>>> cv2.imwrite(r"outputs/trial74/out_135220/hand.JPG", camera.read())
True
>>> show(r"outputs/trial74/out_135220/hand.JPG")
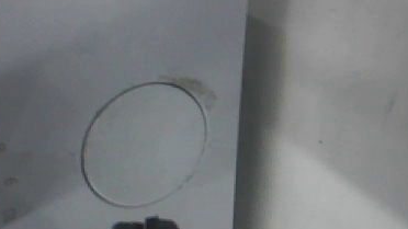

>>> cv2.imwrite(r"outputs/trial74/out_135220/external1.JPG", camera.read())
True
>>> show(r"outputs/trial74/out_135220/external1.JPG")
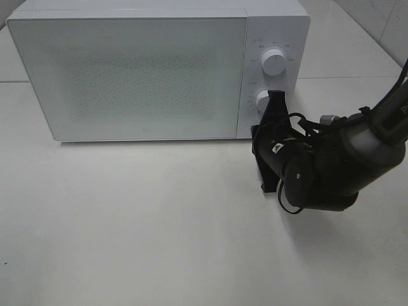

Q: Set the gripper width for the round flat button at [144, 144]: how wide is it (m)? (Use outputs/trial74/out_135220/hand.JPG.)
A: 0.035
